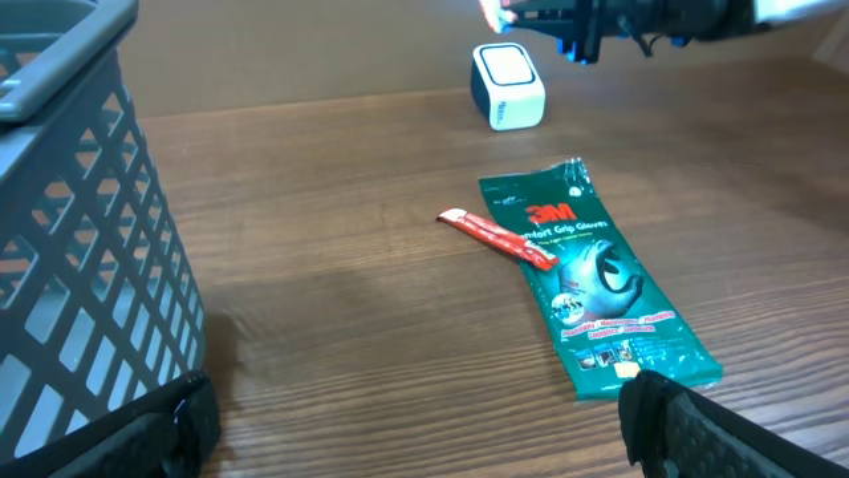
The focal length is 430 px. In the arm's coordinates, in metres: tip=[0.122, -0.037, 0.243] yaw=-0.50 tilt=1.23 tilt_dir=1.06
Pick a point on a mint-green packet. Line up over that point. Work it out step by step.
Mint-green packet: pixel (620, 331)
Going straight down, the gripper lands: below the image
Gap right in the image ≈ 0.182 m
Gap up in the image ≈ 0.172 m
Image right, in the arm's axes = (cos(yaw), sin(yaw)) = (cos(-0.50), sin(-0.50)) = (0.878, -0.479)
Image up, in the arm's axes = (-sin(yaw), cos(yaw)) = (0.479, 0.878)
Move = gap right × image right + gap up × image up = 0.182 × (0.878, -0.479) + 0.172 × (0.479, 0.878) = (0.242, 0.064) m
Goal = tip + move = (0.122, -0.037) + (0.242, 0.064) = (0.364, 0.027) m
Length of the move = √(0.242² + 0.064²) = 0.250 m
Lined up to begin with (within 0.02 m)? 0.250 ≥ 0.02, so no
